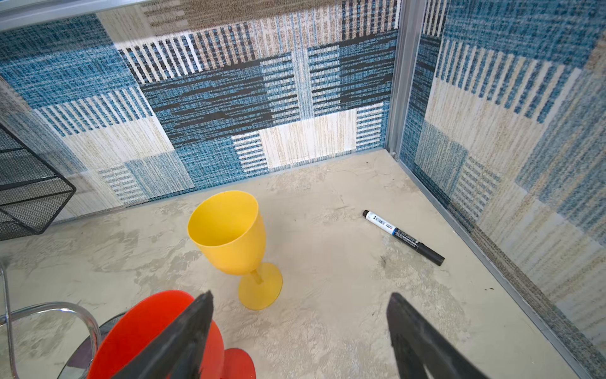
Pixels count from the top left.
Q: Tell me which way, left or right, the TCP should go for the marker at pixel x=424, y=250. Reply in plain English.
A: From the hand's current position, the marker at pixel x=424, y=250 is to the right.
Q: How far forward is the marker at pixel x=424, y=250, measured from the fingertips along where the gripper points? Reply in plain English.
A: The fingertips would come level with the marker at pixel x=424, y=250 after a forward move of 0.207 m.
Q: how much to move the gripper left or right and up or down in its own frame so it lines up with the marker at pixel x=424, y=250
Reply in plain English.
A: In the gripper's own frame, pointing the fingers straight at the marker at pixel x=424, y=250 calls for a shift of 0.201 m to the right and 0.152 m down.
